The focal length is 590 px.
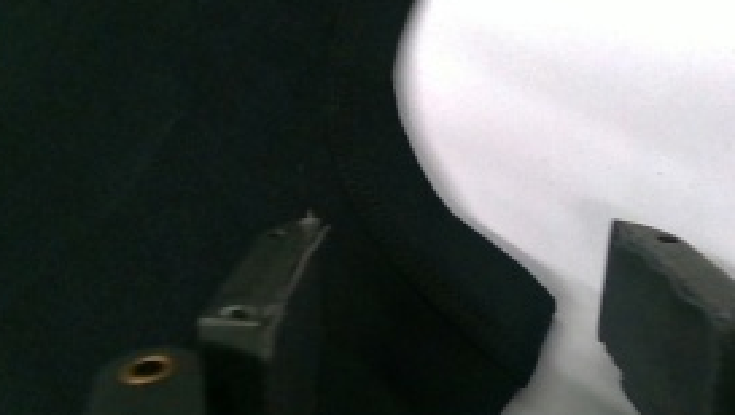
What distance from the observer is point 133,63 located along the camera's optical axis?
0.162 metres

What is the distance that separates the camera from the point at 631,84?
0.422ft

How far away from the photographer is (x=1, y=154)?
160 mm

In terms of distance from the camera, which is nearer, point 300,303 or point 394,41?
point 300,303

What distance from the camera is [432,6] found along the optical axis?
5.95 inches

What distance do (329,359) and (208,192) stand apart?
1.97 inches

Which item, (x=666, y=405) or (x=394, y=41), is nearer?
(x=666, y=405)

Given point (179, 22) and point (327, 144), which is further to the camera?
point (179, 22)

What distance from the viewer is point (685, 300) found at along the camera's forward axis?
7.0 centimetres

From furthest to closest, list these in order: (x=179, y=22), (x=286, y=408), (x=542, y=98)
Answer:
(x=179, y=22), (x=542, y=98), (x=286, y=408)

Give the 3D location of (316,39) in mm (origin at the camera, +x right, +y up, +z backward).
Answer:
(-13, 43, -151)

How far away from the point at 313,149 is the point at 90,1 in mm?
92

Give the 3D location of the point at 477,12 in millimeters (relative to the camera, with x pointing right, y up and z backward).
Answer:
(28, 49, -147)

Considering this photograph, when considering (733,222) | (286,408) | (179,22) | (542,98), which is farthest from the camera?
(179,22)

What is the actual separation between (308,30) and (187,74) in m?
0.033

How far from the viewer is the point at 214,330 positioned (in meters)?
0.067

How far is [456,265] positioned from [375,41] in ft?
0.205

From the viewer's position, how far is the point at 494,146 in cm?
13.0

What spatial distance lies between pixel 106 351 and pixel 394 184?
2.83 inches

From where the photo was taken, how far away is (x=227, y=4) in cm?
16.3

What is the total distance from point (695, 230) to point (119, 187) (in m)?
0.130

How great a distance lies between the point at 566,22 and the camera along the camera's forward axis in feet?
0.458

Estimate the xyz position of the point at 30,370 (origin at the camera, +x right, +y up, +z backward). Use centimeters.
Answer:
(-7.3, -3.5, -13.1)
